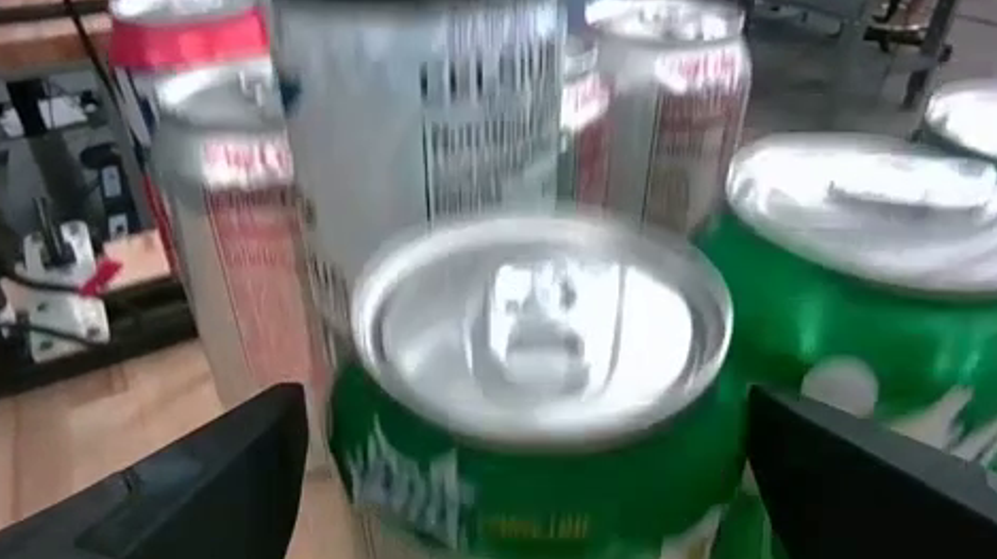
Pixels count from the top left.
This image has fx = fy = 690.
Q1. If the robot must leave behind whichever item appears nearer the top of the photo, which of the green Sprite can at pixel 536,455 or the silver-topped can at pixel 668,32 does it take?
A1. The green Sprite can

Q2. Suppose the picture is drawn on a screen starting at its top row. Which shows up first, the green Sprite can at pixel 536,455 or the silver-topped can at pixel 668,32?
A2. The silver-topped can

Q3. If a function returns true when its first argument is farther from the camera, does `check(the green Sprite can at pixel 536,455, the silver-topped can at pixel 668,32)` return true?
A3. No

